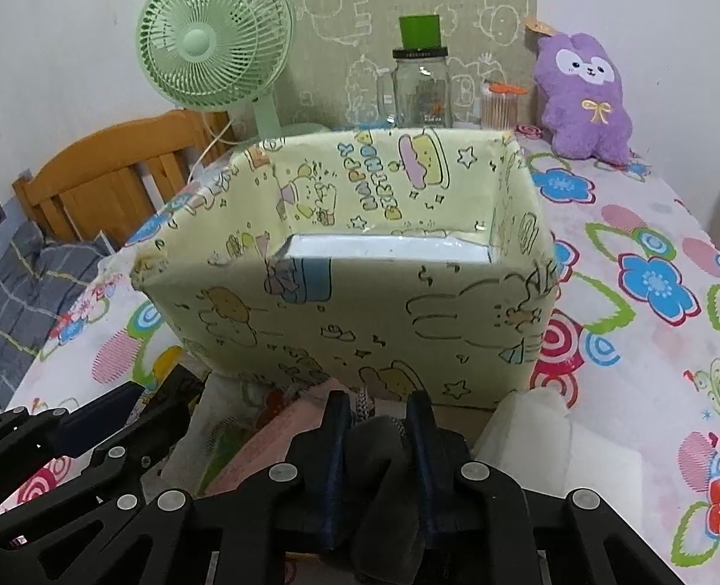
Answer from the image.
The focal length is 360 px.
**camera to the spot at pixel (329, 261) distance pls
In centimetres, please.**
12.8 cm

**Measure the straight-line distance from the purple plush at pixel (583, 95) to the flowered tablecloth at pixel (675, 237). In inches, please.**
9.0 in

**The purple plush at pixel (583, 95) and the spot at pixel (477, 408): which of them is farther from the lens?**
the purple plush at pixel (583, 95)

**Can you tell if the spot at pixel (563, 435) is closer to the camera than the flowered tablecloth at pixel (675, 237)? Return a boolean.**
true

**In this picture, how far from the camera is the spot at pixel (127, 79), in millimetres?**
568 mm

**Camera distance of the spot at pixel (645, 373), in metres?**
0.170 m

